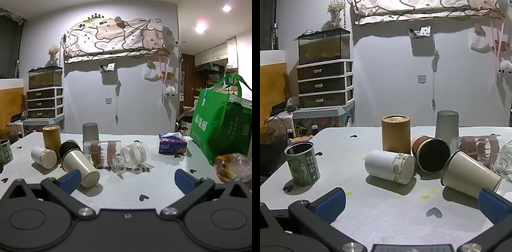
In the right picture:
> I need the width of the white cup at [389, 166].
0.057 m
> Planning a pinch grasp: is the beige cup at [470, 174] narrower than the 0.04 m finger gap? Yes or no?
no
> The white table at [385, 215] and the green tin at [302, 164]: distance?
0.211 m
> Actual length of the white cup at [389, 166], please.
0.106 m
